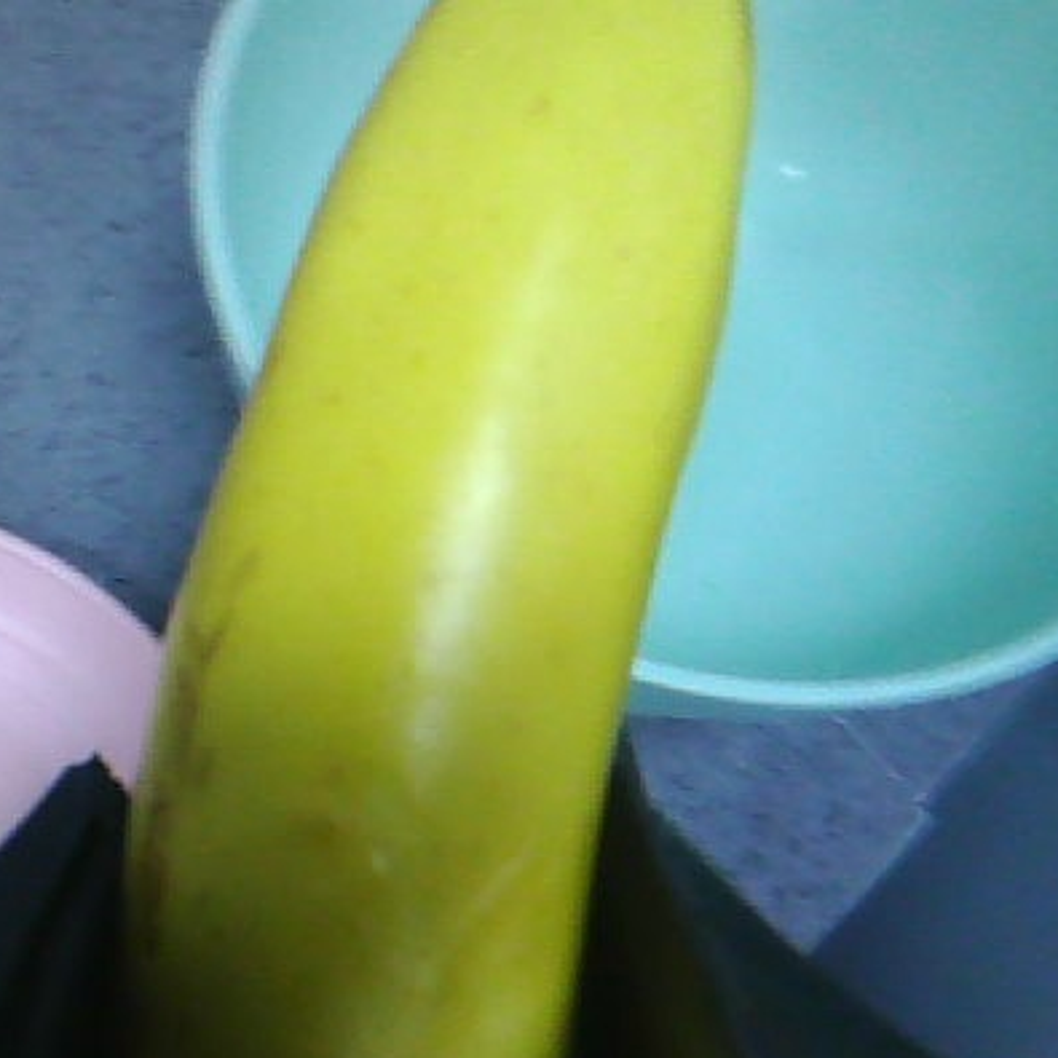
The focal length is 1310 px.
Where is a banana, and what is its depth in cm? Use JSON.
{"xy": [456, 644], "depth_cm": 9.5}
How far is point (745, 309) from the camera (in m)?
0.319
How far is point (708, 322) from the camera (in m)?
0.108
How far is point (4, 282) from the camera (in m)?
0.312
